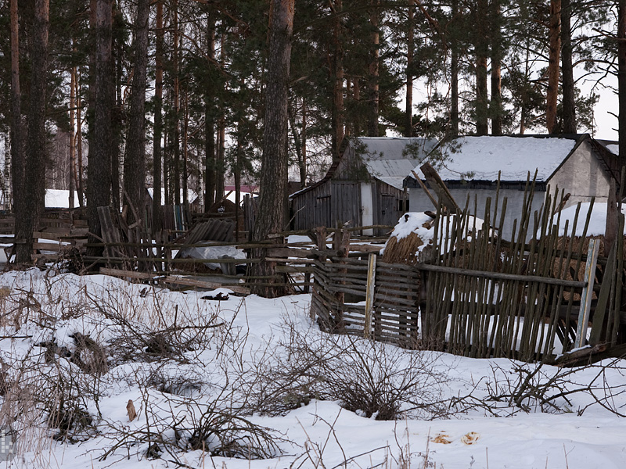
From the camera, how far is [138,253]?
11.9 meters

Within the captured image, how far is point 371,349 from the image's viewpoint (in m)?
6.44

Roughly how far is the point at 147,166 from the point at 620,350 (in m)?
37.8

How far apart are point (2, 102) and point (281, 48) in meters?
14.2

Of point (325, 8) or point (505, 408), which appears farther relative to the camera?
point (325, 8)

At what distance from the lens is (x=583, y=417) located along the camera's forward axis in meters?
4.34

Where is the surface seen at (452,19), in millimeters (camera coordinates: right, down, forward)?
(2721, -4200, 11807)

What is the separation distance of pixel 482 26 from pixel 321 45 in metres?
10.8

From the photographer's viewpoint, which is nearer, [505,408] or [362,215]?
[505,408]

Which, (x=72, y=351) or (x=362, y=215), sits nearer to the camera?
(x=72, y=351)

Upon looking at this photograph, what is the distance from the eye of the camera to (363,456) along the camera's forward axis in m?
3.42

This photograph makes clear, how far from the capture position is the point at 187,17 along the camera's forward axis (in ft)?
65.5

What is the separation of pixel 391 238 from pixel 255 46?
9.64 meters

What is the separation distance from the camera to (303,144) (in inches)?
1116

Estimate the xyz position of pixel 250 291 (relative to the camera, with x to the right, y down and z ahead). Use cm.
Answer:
(-108, 100, 1048)

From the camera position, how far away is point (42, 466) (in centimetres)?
343

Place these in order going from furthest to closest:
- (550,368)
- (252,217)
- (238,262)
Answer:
(252,217)
(238,262)
(550,368)

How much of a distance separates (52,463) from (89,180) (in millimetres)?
12891

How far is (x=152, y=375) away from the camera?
199 inches

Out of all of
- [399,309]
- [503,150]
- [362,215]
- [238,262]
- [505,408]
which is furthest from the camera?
[362,215]

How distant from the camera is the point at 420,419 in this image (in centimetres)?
439

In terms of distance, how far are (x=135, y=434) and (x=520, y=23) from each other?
11.9m

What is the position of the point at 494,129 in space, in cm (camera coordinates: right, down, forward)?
(681, -396, 2279)
